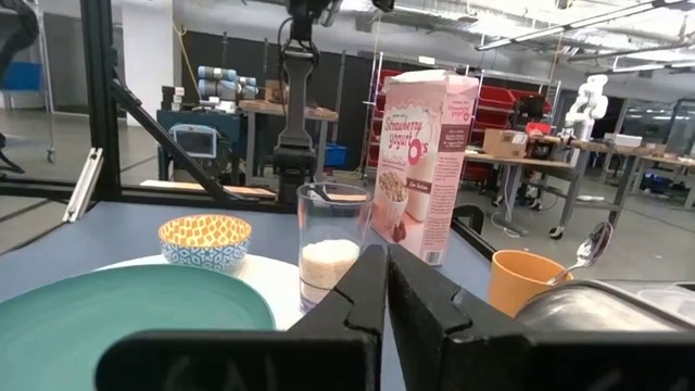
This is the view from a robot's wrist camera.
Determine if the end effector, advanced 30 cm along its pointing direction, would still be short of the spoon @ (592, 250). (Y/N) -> N
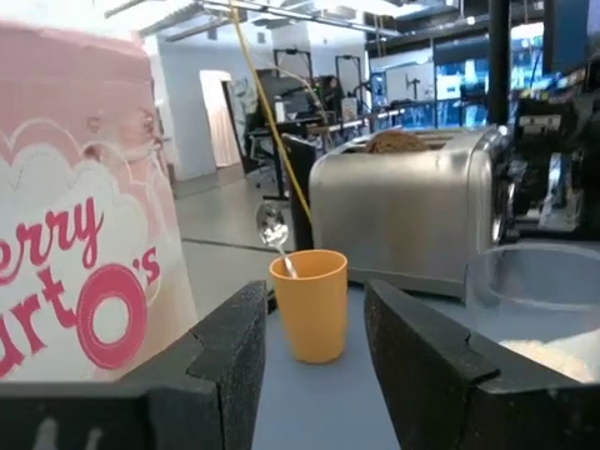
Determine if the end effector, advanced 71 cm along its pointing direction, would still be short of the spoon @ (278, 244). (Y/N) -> N
